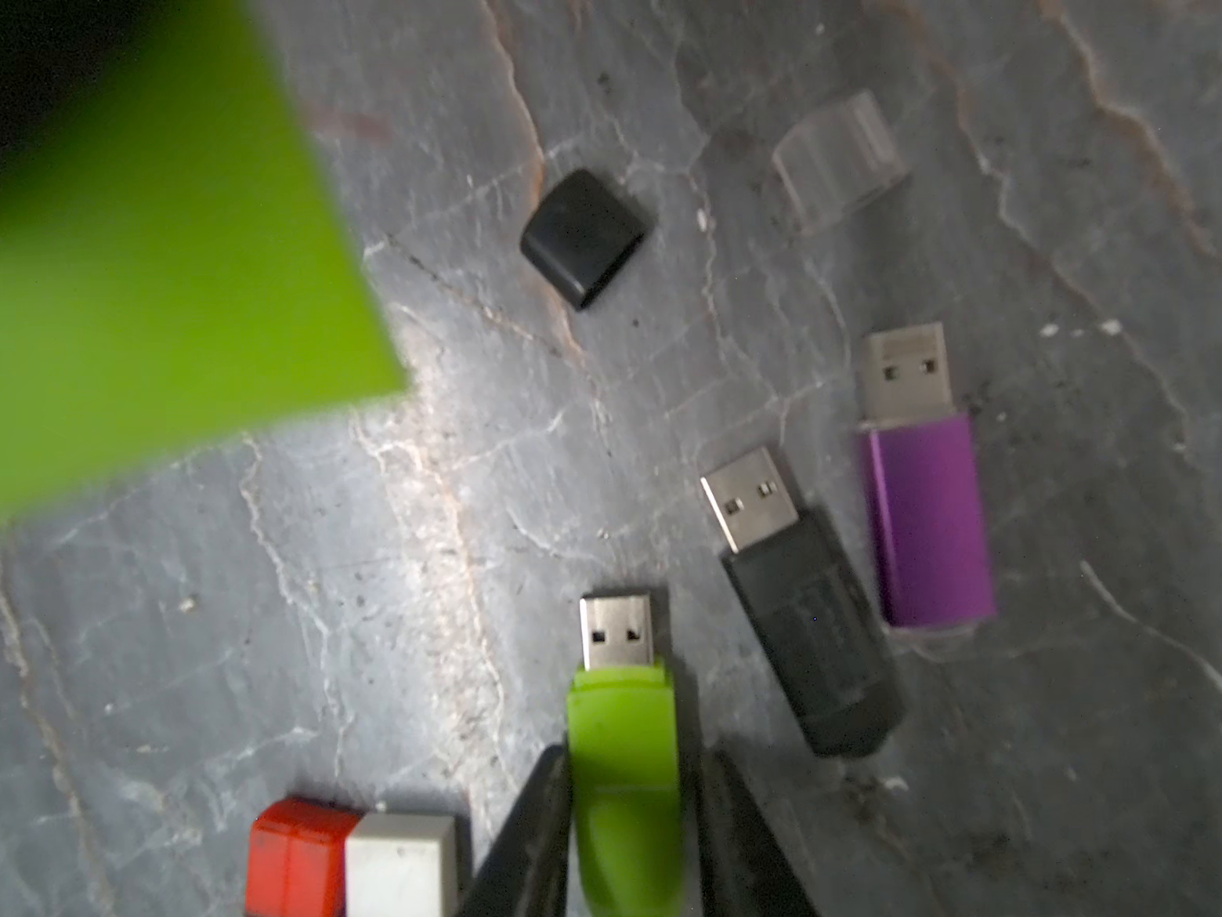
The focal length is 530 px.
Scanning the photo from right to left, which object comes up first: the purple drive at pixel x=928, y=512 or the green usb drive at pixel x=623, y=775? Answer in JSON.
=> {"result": "the purple drive"}
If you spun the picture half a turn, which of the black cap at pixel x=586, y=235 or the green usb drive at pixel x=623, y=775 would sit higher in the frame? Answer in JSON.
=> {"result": "the green usb drive"}
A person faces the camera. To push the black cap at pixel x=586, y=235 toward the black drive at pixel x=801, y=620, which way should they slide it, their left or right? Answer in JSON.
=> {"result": "left"}
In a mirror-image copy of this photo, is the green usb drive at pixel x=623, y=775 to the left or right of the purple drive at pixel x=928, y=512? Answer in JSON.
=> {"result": "right"}
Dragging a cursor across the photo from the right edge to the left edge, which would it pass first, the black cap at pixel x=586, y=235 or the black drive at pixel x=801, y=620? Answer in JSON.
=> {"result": "the black drive"}
